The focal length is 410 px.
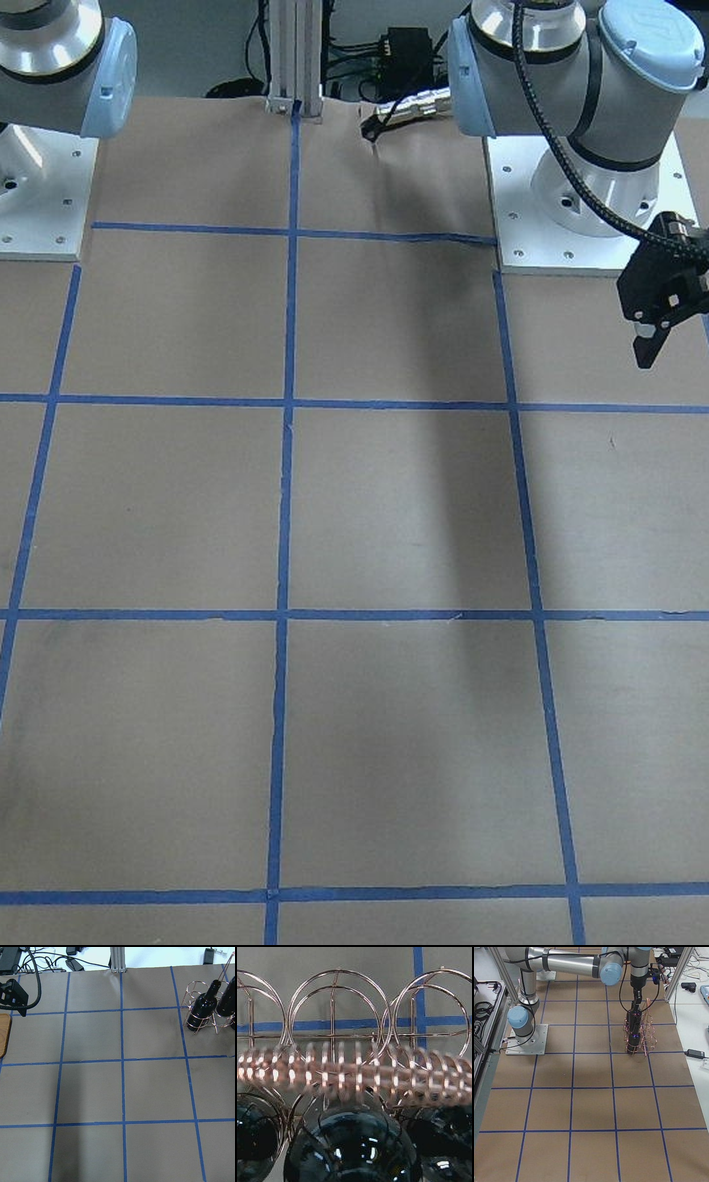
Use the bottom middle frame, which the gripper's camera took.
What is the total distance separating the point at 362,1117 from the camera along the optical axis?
8.14 inches

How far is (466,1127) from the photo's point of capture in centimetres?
28.3

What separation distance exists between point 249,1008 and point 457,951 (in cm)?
23.6

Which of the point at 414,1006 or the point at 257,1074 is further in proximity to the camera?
the point at 414,1006

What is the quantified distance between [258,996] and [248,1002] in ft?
0.040

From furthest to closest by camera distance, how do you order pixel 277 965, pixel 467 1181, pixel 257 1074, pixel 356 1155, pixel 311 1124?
pixel 277 965
pixel 467 1181
pixel 257 1074
pixel 311 1124
pixel 356 1155

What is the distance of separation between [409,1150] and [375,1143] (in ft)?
0.074

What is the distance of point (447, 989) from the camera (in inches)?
18.29

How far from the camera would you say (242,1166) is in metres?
0.265

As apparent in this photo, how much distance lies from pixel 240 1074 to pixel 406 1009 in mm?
256

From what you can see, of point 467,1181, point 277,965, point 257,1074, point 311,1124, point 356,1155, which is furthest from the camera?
point 277,965

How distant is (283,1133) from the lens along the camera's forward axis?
13.15 inches

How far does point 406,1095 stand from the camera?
0.253m

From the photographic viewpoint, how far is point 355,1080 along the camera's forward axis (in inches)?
9.18

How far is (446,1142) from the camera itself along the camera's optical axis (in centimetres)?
28.6

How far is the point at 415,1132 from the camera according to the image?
0.320m

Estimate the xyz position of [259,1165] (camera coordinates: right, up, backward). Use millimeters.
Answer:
(-65, -69, -279)

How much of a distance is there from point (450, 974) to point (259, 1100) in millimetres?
268

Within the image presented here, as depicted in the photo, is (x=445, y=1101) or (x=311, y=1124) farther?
(x=445, y=1101)

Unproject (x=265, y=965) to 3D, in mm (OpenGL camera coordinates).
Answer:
(-96, 107, -447)

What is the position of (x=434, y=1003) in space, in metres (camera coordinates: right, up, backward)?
(0.088, 0.067, -0.464)

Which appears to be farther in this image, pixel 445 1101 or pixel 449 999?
pixel 449 999

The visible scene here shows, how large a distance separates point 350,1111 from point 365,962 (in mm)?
280
